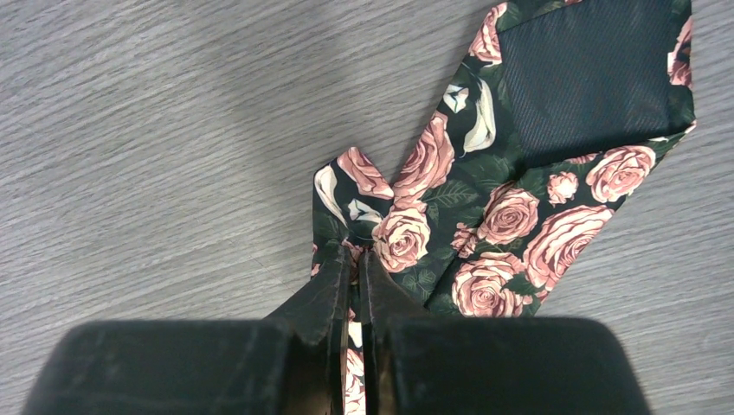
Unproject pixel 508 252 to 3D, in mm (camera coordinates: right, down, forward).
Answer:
(55, 15, 141)

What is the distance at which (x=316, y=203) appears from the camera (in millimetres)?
143

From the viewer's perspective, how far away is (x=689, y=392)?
0.170 metres

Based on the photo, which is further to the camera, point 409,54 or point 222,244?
point 222,244

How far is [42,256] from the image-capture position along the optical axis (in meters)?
0.164

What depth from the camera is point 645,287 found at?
0.152 metres

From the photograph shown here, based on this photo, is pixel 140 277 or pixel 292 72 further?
pixel 140 277

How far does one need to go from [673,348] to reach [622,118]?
110mm

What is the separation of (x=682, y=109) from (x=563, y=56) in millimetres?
44

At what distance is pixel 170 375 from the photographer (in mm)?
30

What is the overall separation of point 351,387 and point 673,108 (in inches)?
5.94

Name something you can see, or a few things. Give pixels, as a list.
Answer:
- tie (485, 199)

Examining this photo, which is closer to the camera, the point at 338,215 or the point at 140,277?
the point at 338,215

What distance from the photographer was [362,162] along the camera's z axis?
0.451ft

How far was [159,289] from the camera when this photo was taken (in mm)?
166

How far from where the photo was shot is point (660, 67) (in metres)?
0.119

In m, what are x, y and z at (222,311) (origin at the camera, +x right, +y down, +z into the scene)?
(-0.063, 0.045, 0.168)

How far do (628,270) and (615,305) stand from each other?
1.7 cm
